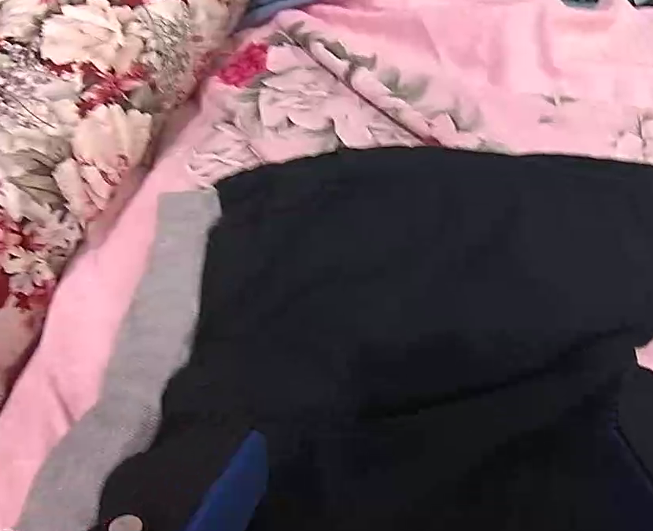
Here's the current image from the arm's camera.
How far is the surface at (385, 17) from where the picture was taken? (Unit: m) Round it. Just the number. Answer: 0.37
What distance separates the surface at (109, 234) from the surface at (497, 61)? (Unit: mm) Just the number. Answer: 294
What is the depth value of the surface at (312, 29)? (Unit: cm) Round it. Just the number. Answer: 38
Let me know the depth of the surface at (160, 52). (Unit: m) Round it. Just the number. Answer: 0.31
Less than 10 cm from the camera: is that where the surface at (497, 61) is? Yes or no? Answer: no
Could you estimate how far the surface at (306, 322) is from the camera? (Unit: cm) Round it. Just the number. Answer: 19
